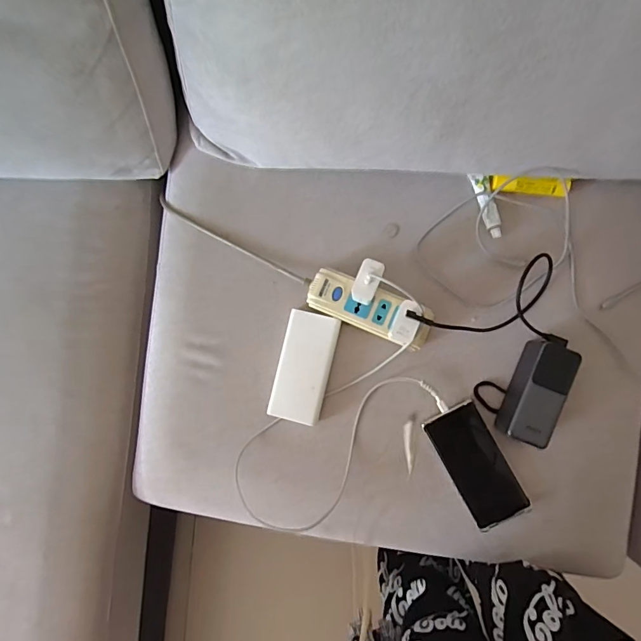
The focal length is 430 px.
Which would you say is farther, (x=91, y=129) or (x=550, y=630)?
(x=91, y=129)

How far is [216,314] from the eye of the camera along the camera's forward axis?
2.087 feet

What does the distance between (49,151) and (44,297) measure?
0.685 feet

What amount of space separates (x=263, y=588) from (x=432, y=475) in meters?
0.817

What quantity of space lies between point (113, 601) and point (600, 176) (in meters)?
0.930

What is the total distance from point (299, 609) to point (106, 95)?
1.270 meters

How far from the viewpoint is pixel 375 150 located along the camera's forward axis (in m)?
0.526

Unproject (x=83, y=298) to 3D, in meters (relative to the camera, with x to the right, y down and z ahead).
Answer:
(-0.355, -0.033, 0.643)

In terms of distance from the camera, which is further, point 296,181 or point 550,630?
point 296,181

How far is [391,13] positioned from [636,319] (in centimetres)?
50.5

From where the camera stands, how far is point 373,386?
60.0 centimetres

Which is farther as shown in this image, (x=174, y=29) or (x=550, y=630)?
(x=174, y=29)

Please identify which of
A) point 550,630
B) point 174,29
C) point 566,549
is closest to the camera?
point 550,630

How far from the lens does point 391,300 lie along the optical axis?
1.889ft

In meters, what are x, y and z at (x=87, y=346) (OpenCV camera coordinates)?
(-0.351, 0.039, 0.648)

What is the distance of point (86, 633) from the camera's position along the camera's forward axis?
2.028ft

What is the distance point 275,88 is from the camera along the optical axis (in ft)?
1.613

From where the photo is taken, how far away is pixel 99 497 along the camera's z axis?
658 mm

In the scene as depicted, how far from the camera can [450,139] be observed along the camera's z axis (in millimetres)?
503

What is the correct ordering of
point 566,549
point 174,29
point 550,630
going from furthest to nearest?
point 566,549, point 174,29, point 550,630

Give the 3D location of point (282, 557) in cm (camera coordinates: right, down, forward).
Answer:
(-10.4, 65.6, 118.7)

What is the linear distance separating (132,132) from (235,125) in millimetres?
149

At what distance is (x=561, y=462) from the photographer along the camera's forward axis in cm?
57.9
